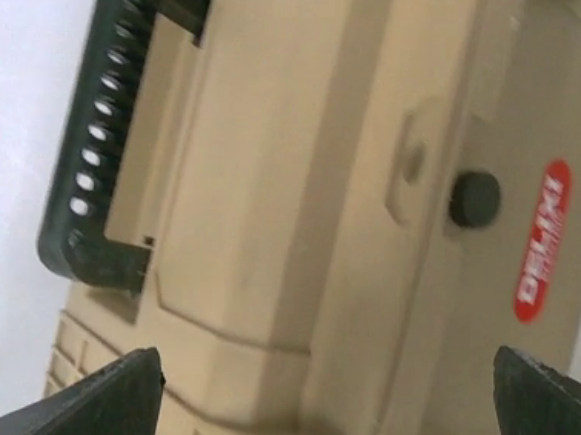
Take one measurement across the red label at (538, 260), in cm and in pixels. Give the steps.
Actual size: about 7.9 cm
Edges: (524, 322), (563, 161)
Apparent size = sqrt((563 - 524)^2 + (322 - 161)^2) = 166 px
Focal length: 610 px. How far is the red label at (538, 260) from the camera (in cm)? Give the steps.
Depth = focal length * actual size / apparent size = 610 * 7.9 / 166 = 29.0 cm
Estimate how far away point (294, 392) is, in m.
0.219
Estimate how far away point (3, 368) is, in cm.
65.5
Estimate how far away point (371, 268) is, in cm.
21.0
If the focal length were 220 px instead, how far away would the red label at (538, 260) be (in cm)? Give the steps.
Depth = focal length * actual size / apparent size = 220 * 7.9 / 166 = 10.5 cm
